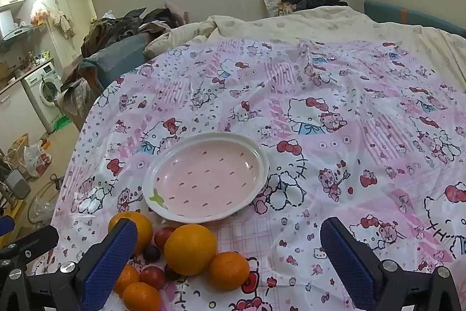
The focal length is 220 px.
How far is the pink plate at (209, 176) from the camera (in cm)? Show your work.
True size ≈ 19.5 cm
Edge pixels: (149, 206), (262, 150)
Apparent size = √((262 - 149)² + (206 - 150)²) = 126 px
Distance from the camera = focal length × true size / apparent size = 220 × 19.5 / 126 = 34.0 cm
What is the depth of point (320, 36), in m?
0.890
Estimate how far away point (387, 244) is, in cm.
19.4
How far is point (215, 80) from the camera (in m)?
0.596
